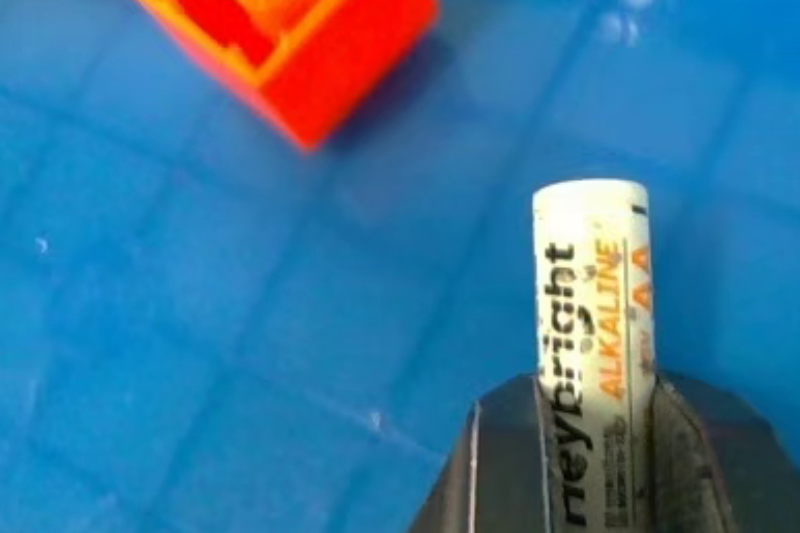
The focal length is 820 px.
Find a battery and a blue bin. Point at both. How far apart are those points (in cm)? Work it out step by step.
Battery: at (591, 222), depth: about 9.6 cm
Blue bin: at (154, 368), depth: about 13.0 cm
Offset in the image plane: about 6.7 cm
Depth offset = 13.0 - 9.6 = 3.4 cm
Total distance = sqrt(offset in the image plane^2 + depth offset^2) = sqrt(6.7^2 + 3.4^2) = 7.5 cm
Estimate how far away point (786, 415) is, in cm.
10.8
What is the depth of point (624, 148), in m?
0.121
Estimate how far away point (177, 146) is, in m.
0.141
